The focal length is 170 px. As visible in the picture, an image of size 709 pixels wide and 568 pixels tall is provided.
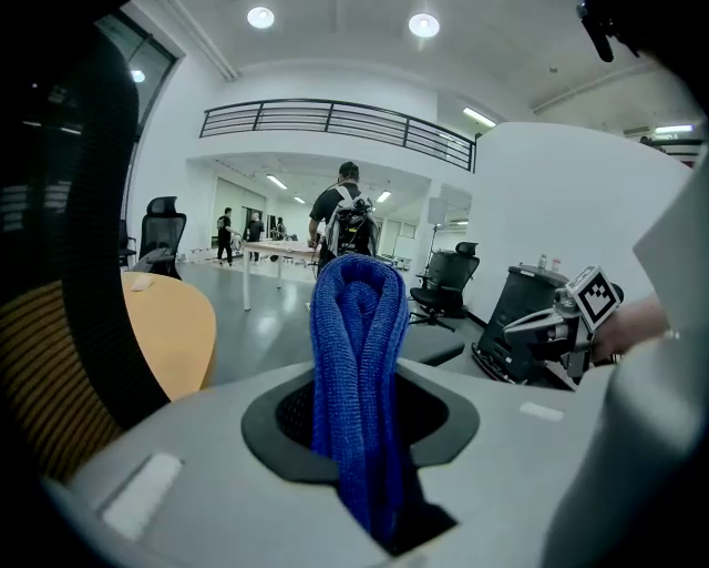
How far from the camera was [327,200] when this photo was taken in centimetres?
112.1

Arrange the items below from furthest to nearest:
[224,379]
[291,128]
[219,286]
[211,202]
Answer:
[211,202]
[291,128]
[219,286]
[224,379]

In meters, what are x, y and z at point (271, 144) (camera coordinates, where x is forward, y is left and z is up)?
(2.425, 1.590, 2.498)

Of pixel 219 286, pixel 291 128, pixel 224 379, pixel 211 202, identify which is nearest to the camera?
pixel 224 379

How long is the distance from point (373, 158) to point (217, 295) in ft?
10.947

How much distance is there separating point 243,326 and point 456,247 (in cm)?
266.2

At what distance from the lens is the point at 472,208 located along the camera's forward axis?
9.208 feet

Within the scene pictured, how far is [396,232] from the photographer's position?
22.422ft

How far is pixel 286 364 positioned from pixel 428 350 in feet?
3.957

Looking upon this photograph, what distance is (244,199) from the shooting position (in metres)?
4.805

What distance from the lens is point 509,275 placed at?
1.257 metres

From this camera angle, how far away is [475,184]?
2698 millimetres

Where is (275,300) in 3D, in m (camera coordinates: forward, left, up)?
(2.139, 1.118, -0.299)

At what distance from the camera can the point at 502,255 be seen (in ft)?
6.735

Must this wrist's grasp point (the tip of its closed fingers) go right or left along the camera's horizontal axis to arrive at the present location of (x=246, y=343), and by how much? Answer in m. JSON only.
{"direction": "left", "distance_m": 0.938}

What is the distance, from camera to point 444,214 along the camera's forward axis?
2.228m

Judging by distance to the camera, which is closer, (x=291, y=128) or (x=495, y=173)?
(x=495, y=173)

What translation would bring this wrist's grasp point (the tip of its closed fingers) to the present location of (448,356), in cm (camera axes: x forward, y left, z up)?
(12.9, -14.1, -7.5)

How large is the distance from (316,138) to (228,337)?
3.365m

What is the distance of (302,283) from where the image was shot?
308.6 centimetres

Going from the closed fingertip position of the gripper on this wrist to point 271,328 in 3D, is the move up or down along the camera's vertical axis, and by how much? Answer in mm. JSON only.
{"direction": "down", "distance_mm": 442}

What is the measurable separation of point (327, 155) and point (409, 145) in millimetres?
1622

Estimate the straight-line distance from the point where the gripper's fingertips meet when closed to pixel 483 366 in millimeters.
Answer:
1854

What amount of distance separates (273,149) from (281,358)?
3.430 m

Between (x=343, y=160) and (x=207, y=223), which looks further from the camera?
(x=207, y=223)

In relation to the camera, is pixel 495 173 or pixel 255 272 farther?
pixel 255 272

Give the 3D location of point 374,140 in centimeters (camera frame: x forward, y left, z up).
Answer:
(256.2, -33.1, 255.2)
